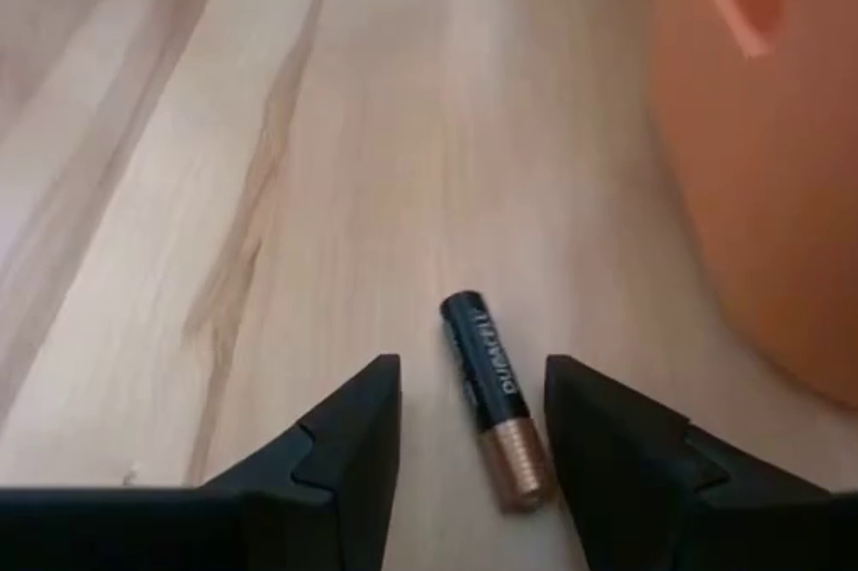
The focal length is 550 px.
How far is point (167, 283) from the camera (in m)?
0.138
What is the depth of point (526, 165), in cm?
15.3
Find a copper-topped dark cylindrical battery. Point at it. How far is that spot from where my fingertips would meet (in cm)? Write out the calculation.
Where the fingertips would meet: pixel (478, 373), depth ≈ 10.9 cm
Copper-topped dark cylindrical battery: pixel (514, 454), depth ≈ 9.9 cm
Ahead = object depth − fingertip depth = 9.9 − 10.9 = -1.0 cm
Right of the fingertips ≈ 0.6 cm
Down from the fingertips ≈ 1.3 cm
Distance = √(ahead² + right² + down²) = √((-1.0)² + 0.6² + 1.3²) = 1.7 cm
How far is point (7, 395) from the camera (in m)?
0.122
